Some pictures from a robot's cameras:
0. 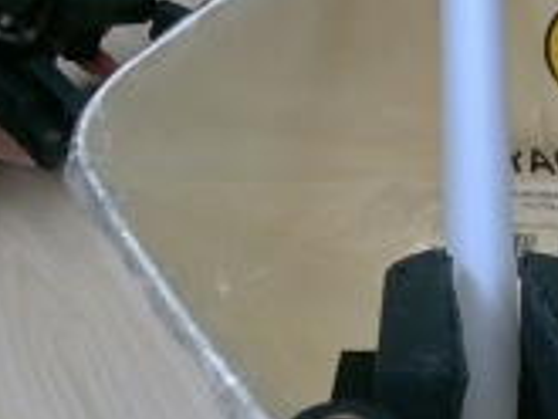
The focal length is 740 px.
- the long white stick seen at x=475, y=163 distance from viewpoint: 4.2 inches
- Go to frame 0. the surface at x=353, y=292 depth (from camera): 10.5 inches
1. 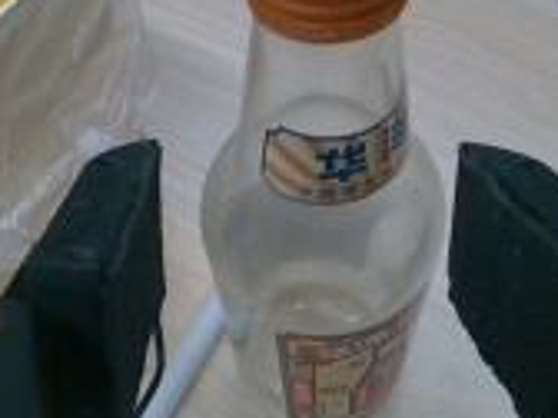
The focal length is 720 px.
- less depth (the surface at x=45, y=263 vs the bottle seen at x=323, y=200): the surface at x=45, y=263
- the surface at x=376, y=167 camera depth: 5.7 inches
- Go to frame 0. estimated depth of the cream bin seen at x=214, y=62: 8.3 inches
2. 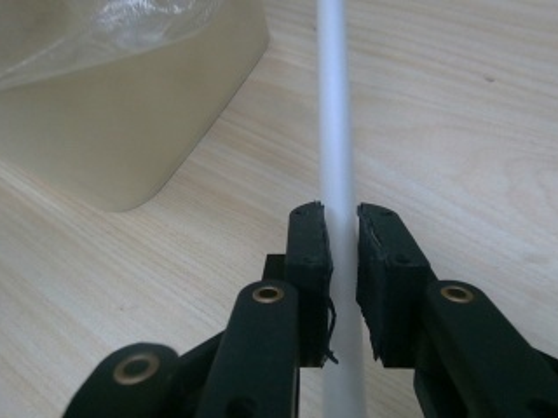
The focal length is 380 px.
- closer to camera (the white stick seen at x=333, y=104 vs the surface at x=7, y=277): the white stick seen at x=333, y=104
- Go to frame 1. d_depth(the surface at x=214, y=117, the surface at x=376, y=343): 6.4 inches
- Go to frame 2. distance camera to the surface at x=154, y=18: 4.8 inches
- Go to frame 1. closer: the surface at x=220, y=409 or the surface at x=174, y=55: the surface at x=220, y=409
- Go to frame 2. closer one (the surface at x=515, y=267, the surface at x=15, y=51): the surface at x=15, y=51
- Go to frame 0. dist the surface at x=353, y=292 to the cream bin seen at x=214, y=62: 4.0 inches
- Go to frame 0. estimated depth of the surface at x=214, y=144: 8.6 inches
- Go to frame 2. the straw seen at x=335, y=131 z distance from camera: 4.4 inches
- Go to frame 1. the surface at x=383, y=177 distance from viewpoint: 5.9 inches
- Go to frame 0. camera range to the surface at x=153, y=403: 12.3 inches
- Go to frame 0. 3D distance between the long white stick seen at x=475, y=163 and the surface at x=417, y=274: 0.9 inches
